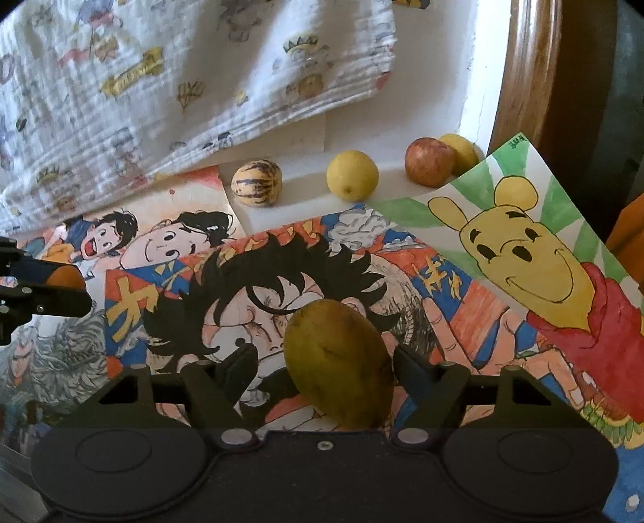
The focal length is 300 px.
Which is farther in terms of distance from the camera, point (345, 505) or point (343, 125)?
point (343, 125)

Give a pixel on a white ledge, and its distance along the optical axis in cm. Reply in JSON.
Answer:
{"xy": [306, 189], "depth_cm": 33.8}

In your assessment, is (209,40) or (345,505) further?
(209,40)

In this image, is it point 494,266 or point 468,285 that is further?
point 494,266

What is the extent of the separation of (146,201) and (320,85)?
241mm

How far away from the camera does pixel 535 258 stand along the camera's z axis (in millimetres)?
259

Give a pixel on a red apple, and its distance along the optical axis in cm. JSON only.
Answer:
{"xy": [429, 162], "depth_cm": 33.6}

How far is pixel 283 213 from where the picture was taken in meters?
0.31

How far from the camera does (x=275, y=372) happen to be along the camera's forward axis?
7.00 inches

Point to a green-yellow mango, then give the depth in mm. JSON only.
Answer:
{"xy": [340, 366], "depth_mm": 127}

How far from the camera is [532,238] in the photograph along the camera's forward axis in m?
0.28

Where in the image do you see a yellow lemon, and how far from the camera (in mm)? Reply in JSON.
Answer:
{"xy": [352, 175], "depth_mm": 295}

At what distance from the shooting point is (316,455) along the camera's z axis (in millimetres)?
51

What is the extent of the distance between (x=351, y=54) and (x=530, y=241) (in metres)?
0.29

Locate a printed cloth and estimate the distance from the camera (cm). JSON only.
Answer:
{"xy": [161, 81], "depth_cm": 21.1}

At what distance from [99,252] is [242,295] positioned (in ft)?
0.63

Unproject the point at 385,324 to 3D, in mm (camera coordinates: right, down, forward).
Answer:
(42, 32, 205)

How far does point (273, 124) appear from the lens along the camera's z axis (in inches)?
11.62

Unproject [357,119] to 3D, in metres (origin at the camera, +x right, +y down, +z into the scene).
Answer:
(0.041, -0.203, 0.348)

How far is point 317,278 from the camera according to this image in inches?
9.35

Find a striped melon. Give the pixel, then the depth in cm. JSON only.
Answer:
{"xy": [256, 183], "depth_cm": 28.2}

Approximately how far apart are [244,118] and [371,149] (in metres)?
0.18

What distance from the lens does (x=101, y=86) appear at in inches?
7.29
